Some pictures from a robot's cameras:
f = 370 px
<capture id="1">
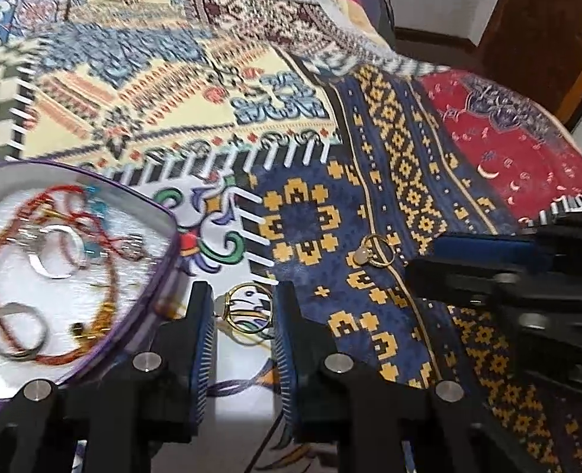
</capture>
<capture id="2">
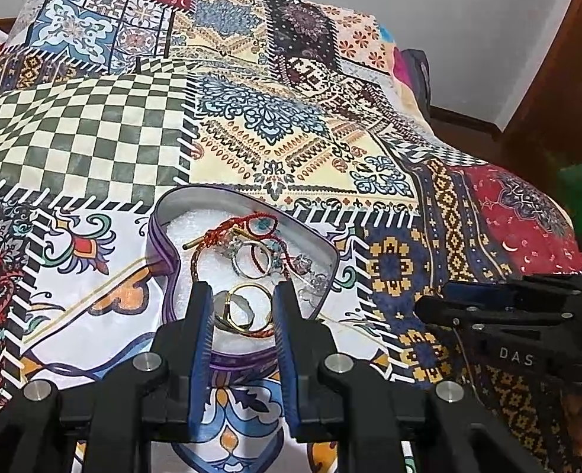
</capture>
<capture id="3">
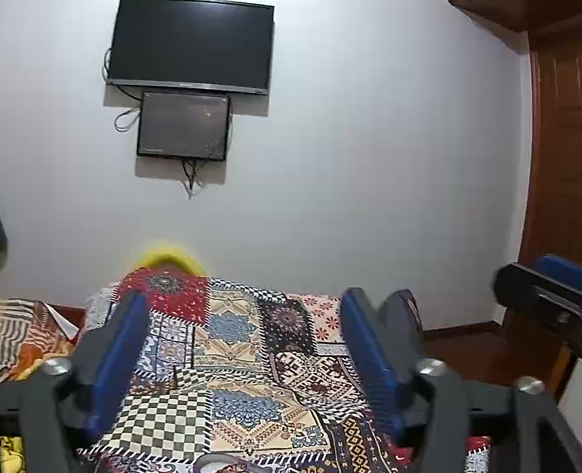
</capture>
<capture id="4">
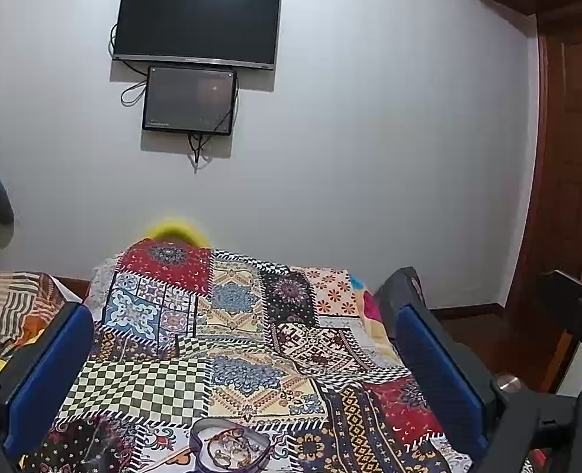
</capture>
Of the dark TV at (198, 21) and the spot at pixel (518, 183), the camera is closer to the dark TV at (198, 21).
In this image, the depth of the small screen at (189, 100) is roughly 144.5 centimeters.
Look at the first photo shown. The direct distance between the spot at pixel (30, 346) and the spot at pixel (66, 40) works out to 20.1 centimeters.
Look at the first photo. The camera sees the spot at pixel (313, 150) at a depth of 18.3 centimeters.
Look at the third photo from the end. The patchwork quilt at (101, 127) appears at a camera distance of 21.2 centimeters.
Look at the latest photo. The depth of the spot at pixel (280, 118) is 162.2 centimeters.
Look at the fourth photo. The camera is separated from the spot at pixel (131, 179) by 155.5 centimeters.
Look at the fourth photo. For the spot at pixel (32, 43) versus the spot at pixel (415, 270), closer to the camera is the spot at pixel (32, 43).
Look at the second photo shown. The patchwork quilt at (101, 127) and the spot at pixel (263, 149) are 11.3 centimeters apart.
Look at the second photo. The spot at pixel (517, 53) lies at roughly 161.3 centimeters from the camera.
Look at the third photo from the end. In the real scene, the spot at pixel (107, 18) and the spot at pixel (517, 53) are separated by 212.4 centimeters, point to point.
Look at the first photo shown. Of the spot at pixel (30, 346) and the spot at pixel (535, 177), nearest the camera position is the spot at pixel (30, 346).
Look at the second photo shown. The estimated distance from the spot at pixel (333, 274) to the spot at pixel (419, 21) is 168.4 centimeters.
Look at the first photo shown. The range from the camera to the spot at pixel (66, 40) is 18.2 centimeters.
